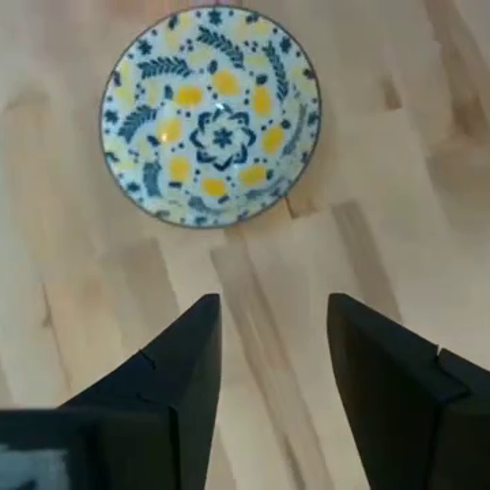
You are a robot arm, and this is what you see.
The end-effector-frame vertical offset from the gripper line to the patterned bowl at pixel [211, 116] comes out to 32mm up.
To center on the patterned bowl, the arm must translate left.
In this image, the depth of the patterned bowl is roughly 280mm.
